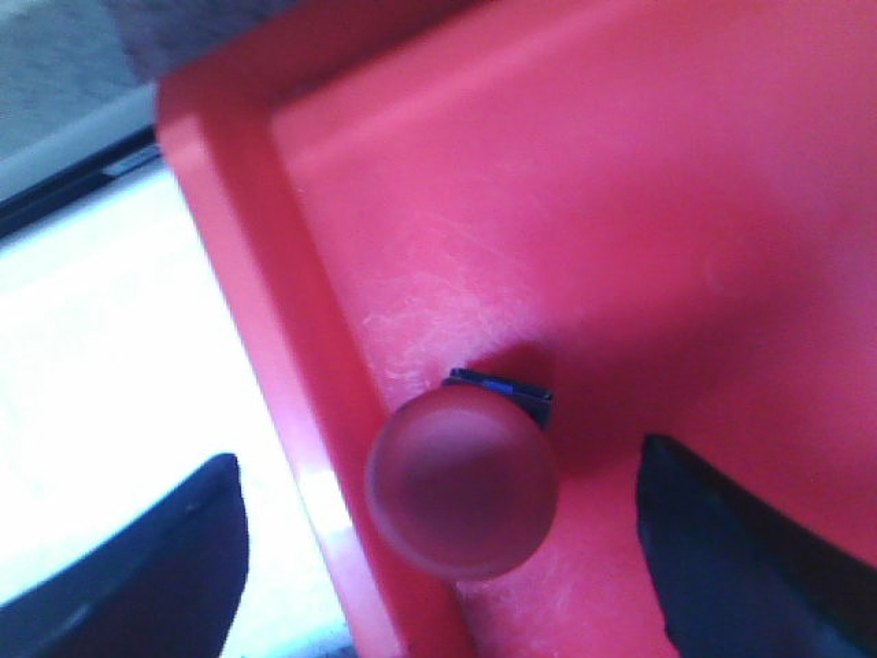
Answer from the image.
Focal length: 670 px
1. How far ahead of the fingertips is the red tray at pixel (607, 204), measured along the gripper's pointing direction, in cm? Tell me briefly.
Roughly 8.3 centimeters ahead of the tips.
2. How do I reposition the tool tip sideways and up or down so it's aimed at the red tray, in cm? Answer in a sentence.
Jog 4.5 centimeters right and 3.5 centimeters up.
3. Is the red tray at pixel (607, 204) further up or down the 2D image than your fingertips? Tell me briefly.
The red tray at pixel (607, 204) is further up in the 2D image.
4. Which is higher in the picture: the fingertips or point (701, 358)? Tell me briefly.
In the picture, point (701, 358) appears higher than the fingertips.
